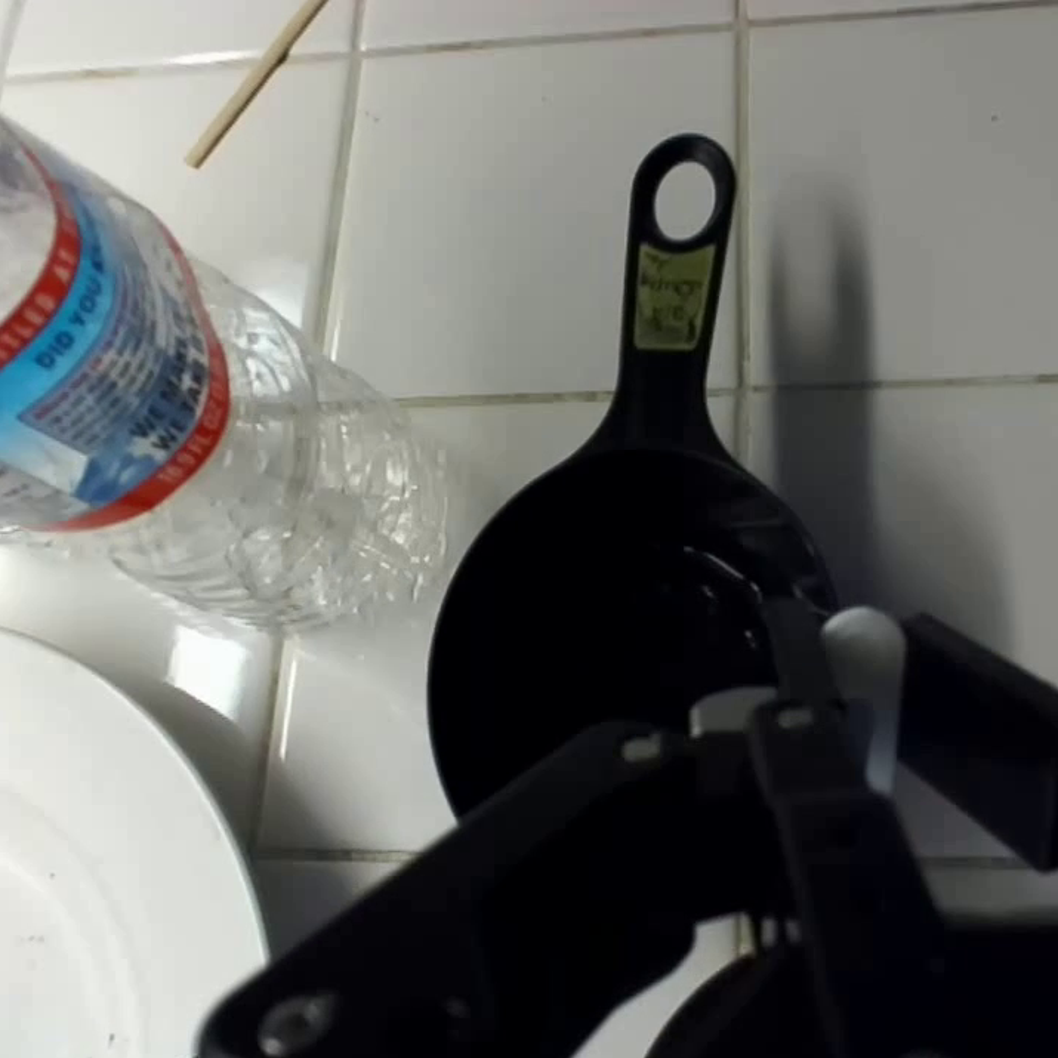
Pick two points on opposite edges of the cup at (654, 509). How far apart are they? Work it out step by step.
Real span ≈ 6.3 cm
Edges: (556, 465), (835, 591)
Span in pixels = √((835 − 556)² + (591 − 465)²) = 306 px
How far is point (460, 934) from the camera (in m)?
0.090
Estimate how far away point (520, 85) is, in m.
0.307
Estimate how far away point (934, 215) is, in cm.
27.7
